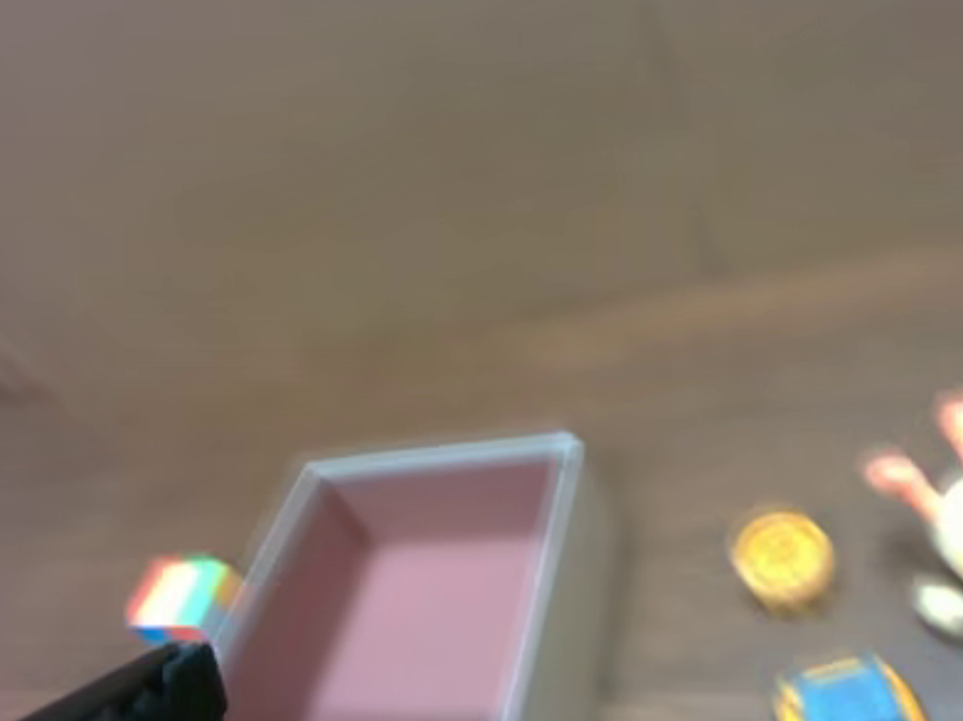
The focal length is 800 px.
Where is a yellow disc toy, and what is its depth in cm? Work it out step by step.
Location: (784, 562)
Edge pixels: (749, 524), (821, 595)
Size in pixels = sqrt((821 - 749)^2 + (595 - 524)^2) = 101 px
True size: about 5.5 cm
Distance = focal length * true size / size in pixels = 800 * 5.5 / 101 = 43.6 cm
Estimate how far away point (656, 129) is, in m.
0.593
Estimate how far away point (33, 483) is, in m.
0.823
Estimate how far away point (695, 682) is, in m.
0.428
